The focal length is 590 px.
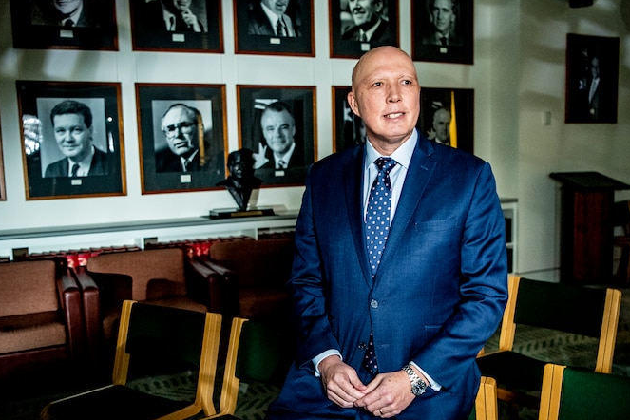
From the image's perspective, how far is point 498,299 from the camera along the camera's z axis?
172 cm

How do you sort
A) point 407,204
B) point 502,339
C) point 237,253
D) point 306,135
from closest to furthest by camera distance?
point 407,204 → point 502,339 → point 237,253 → point 306,135

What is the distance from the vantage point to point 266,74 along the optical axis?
18.7ft

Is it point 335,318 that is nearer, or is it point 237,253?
point 335,318

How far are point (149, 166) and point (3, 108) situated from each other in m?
1.21

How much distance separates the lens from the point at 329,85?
5.97m

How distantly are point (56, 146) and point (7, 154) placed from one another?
1.22ft

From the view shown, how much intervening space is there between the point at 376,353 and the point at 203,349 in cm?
87

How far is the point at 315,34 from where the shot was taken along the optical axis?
587 centimetres

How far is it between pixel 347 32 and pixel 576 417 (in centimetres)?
497

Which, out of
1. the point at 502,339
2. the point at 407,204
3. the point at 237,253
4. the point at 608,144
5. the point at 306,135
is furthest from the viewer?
the point at 608,144

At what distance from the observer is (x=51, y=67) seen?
497 cm

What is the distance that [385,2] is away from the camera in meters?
6.12

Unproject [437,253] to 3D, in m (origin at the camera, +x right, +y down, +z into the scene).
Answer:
(0.36, 0.13, 1.73)

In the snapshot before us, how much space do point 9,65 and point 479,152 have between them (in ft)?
15.7

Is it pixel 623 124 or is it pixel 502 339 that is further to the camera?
pixel 623 124

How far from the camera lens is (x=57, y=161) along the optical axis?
5.02 metres

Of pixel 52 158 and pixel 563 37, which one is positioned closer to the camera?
pixel 52 158

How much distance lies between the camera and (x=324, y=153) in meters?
5.96

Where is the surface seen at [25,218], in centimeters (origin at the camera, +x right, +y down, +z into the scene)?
(-239, 7, 496)

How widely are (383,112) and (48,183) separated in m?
4.03

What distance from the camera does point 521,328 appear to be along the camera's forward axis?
5.13 metres

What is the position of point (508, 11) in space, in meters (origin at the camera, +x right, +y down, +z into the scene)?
(2.13, -2.17, 6.55)
